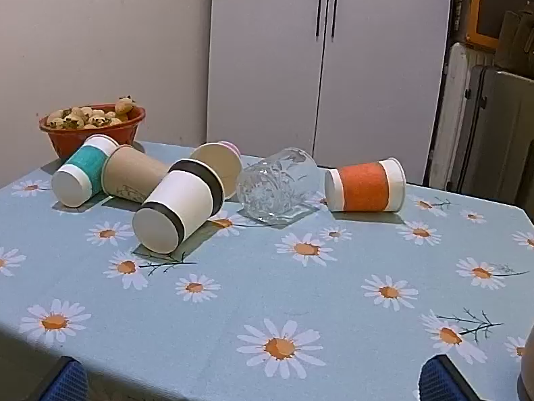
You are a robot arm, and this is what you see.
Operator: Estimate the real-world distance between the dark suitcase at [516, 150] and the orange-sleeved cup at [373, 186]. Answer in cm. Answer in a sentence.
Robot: The distance of the dark suitcase at [516, 150] from the orange-sleeved cup at [373, 186] is about 89 cm.
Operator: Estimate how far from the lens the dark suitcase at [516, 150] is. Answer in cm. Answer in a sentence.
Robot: The dark suitcase at [516, 150] is at a depth of 106 cm.
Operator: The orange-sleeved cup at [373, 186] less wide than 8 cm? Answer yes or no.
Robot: Yes.
